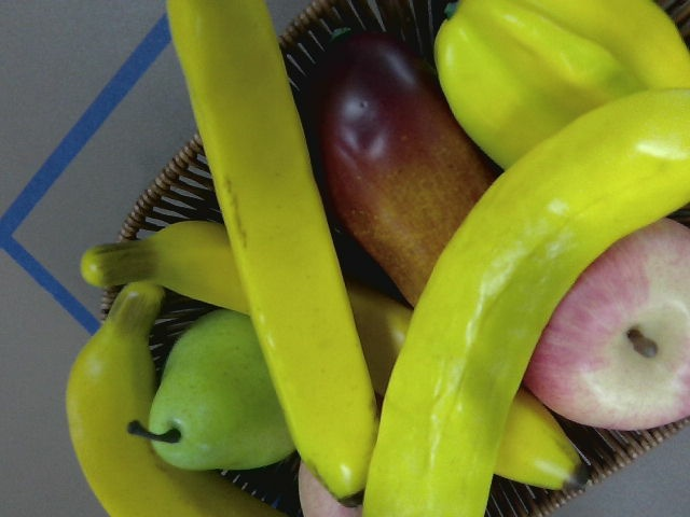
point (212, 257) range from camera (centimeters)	20.2
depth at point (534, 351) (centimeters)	17.5
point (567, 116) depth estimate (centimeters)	15.2
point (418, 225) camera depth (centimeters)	18.0
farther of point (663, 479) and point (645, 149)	point (663, 479)
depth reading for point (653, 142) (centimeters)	13.2
